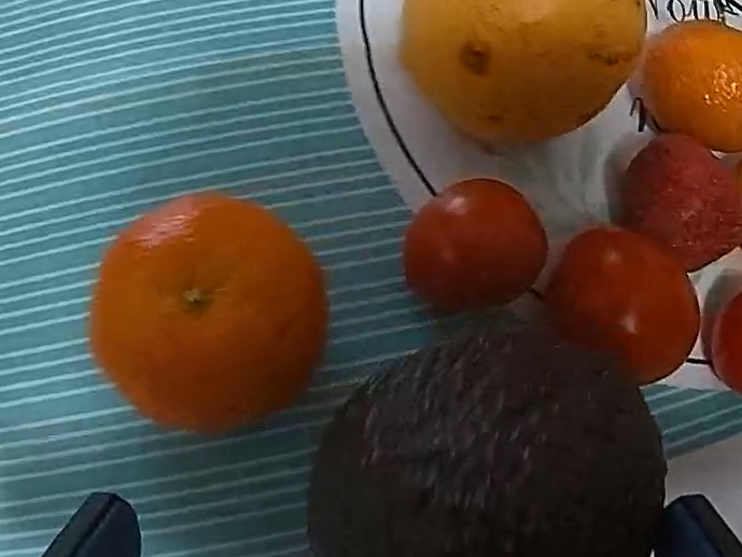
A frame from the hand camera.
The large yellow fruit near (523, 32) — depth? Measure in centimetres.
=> 11.8 cm
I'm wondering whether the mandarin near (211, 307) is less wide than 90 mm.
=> Yes
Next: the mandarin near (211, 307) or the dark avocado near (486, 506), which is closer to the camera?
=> The dark avocado
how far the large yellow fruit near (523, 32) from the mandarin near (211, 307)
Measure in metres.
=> 0.078 m
